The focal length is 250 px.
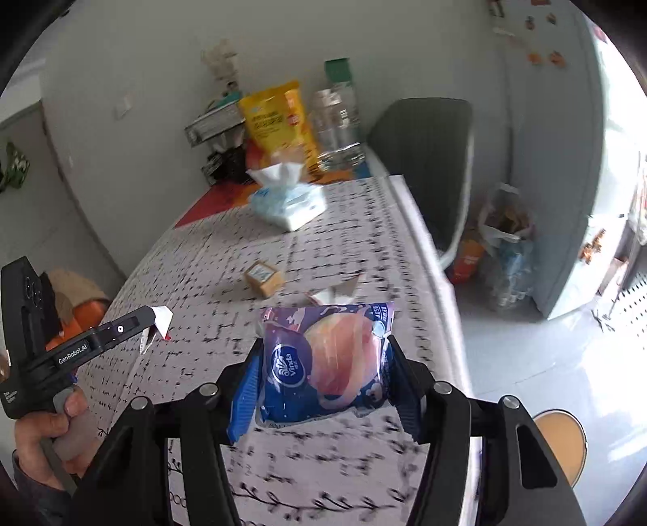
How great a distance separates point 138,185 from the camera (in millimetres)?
1027

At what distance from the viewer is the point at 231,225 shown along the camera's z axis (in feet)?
1.76

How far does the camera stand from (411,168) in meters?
0.83

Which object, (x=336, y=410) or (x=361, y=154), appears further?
(x=361, y=154)

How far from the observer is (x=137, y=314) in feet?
0.54

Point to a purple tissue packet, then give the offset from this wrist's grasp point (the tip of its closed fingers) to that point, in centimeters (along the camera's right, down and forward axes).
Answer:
(324, 360), offset (-0.1, -0.4, -3.4)

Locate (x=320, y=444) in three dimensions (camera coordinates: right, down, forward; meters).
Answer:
(-0.003, 0.140, 0.175)

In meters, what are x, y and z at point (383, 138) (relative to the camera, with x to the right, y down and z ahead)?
(0.239, -0.548, 0.848)

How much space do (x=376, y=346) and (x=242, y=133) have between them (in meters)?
0.94

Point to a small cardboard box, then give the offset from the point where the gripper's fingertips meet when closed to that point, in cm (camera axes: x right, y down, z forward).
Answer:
[264, 277], offset (-7.6, -3.6, 18.2)

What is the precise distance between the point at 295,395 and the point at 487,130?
1.24 meters

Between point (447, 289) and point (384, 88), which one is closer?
point (447, 289)

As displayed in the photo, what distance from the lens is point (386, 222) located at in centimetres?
39.1

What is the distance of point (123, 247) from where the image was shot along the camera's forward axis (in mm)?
1301

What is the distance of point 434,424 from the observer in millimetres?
63

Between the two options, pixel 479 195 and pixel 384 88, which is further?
pixel 479 195

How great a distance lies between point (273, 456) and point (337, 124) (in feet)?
2.22

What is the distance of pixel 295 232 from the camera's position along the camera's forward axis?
435mm

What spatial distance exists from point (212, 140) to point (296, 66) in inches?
19.10
